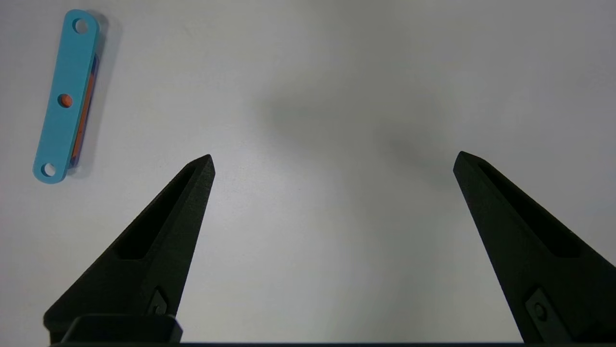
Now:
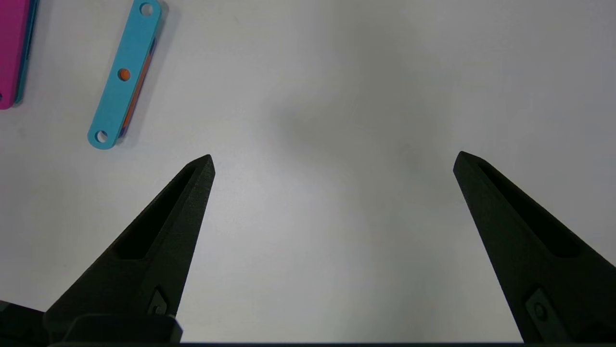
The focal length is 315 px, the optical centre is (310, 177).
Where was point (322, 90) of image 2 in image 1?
[287, 98]
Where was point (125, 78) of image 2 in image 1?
[67, 104]
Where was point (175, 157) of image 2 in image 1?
[135, 183]
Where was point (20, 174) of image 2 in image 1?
out of view
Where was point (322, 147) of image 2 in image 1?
[293, 158]
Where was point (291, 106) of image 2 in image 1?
[255, 118]
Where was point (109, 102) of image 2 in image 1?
[53, 132]
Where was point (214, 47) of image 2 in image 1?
[163, 60]
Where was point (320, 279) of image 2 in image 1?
[304, 296]
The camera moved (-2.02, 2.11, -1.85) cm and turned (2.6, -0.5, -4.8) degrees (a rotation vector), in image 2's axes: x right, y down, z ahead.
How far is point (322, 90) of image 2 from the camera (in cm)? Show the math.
Same point in image 1: (287, 98)
Lens distortion: small
With the camera's turn undone = (287, 98) rotated by (-2.6, 0.5, 4.8) degrees = (296, 112)
Shift in x = 296 − 322 = -26 px
Pixels from centre = 296 − 310 = -14 px
Depth = (focal length × move right − pixels from centre × move ahead) ÷ shift = (315 × (-2.02) − (-14) × (-1.85)) ÷ (-26) = (-636.3 − 25.9) ÷ (-26) = -662.2 ÷ (-26) = 25.5 cm
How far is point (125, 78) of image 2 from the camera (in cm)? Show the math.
Same point in image 1: (67, 104)
Lens distortion: small
With the camera's turn undone = (67, 104) rotated by (-2.6, 0.5, 4.8) degrees = (80, 100)
Shift in x = 80 − 125 = -45 px
Pixels from centre = 80 − 310 = -230 px
Depth = (focal length × move right − pixels from centre × move ahead) ÷ shift = (315 × (-2.02) − (-230) × (-1.85)) ÷ (-45) = (-636.3 − 425.5) ÷ (-45) = -1061.8 ÷ (-45) = 23.6 cm
